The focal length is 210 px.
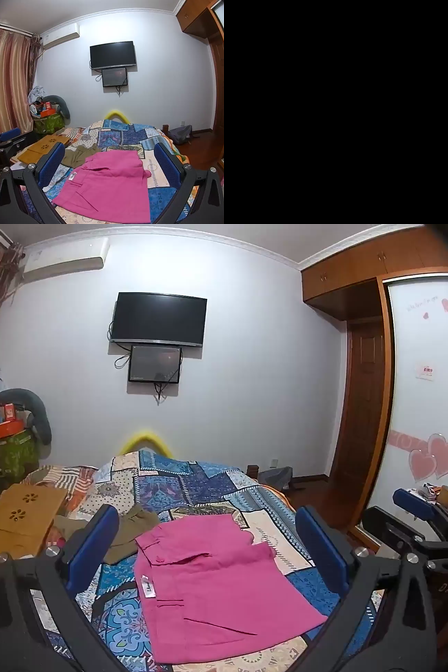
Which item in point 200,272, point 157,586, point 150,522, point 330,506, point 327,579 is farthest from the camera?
point 330,506

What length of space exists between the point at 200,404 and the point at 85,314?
1.270 meters

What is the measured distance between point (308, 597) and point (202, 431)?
5.155 feet

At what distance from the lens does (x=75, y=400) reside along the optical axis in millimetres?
1348

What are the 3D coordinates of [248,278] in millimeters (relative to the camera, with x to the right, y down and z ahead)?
(276, -1591, 1517)

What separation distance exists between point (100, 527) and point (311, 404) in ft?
7.728

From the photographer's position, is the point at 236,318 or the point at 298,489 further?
the point at 298,489

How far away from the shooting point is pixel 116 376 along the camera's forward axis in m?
1.427

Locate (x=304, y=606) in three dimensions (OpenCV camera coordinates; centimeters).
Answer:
(17.0, 31.6, 31.4)

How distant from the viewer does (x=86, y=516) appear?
57.1 cm

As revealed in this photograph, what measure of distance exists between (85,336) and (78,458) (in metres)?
1.018

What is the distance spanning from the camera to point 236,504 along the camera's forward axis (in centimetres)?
76.8

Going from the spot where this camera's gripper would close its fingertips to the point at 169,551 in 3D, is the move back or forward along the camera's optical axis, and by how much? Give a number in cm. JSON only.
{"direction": "forward", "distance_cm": 29.2}

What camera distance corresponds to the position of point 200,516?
59.8 cm

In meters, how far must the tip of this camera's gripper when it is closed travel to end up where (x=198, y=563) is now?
0.341

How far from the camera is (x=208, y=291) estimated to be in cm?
145.2

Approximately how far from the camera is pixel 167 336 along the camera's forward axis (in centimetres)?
140.6

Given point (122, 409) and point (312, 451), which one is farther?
point (312, 451)

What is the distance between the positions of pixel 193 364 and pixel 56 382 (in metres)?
1.163

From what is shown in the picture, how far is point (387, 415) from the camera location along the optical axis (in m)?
1.095

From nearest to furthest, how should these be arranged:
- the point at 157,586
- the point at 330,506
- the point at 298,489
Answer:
the point at 157,586
the point at 330,506
the point at 298,489

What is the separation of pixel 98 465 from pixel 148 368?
91.1 cm

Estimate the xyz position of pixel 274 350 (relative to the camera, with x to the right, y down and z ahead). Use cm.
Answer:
(49.6, -91.7, 182.2)

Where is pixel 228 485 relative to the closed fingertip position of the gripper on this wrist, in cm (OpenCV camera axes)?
(3.1, 12.3, 73.3)

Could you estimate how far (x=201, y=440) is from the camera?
181.9cm

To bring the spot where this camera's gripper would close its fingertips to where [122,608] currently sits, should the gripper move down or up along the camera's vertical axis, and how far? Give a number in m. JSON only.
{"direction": "down", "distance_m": 0.250}
